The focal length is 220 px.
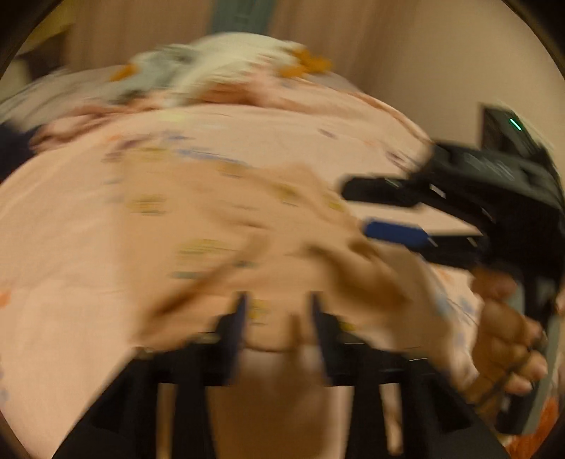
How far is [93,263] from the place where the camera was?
149 millimetres

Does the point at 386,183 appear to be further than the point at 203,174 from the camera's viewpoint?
No

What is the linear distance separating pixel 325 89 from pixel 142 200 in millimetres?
660

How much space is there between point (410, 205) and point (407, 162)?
1.610ft

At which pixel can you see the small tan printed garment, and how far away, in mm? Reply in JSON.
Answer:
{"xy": [247, 240], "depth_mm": 199}

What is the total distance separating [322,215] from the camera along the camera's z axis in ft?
0.820

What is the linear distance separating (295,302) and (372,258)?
0.327 feet

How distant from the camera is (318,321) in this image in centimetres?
9.8

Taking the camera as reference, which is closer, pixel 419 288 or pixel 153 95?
pixel 419 288

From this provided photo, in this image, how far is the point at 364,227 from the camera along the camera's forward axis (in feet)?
0.576

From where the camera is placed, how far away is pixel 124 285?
14.6 centimetres

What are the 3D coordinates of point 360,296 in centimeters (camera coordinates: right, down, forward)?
(7.2, 4.9, 18.5)

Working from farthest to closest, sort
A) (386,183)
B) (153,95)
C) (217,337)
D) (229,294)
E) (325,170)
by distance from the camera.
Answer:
1. (153,95)
2. (325,170)
3. (229,294)
4. (386,183)
5. (217,337)

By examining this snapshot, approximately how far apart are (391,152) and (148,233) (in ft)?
1.823

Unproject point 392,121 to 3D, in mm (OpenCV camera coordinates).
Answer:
(392, -425, 611)

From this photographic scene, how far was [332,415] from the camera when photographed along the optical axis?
4.46 inches

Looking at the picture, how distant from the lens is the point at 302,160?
1.115 ft

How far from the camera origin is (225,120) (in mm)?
411

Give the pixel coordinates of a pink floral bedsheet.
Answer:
(88,247)
